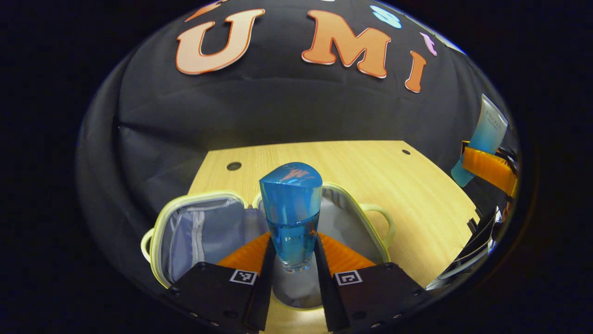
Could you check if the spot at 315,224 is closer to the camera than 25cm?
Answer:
yes
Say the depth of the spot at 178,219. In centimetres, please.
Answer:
25.7
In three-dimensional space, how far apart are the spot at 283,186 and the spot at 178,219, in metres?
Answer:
0.354
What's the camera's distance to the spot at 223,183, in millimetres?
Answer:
456
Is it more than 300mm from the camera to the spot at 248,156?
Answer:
yes
